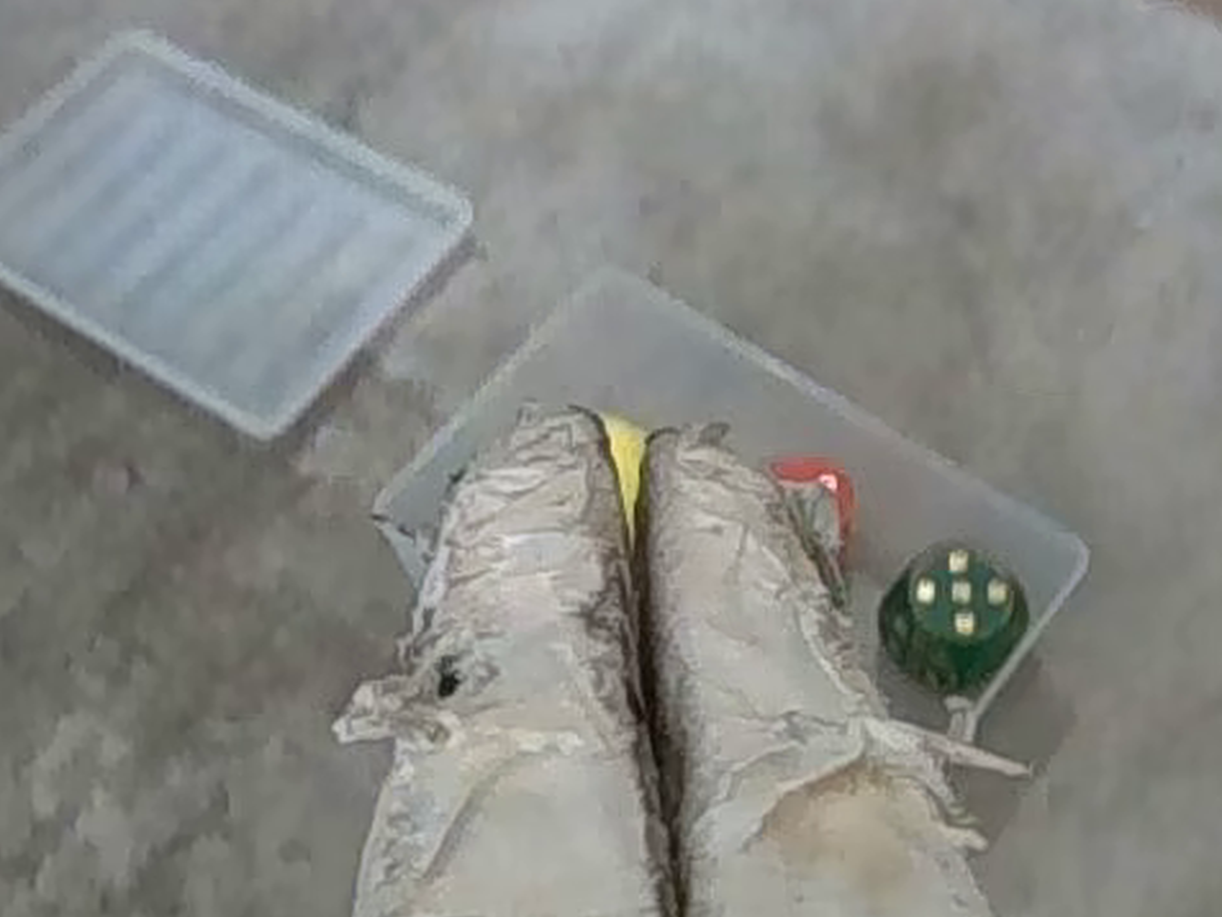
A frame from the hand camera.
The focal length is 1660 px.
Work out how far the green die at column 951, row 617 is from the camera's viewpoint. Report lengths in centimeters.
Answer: It's roughly 71.0cm from the lens.
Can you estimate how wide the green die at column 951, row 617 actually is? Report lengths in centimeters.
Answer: It's about 6.1cm across.
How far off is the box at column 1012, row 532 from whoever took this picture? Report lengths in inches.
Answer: I'd estimate 28.9in.
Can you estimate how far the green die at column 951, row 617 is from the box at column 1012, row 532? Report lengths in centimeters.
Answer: Best guess: 5.5cm.
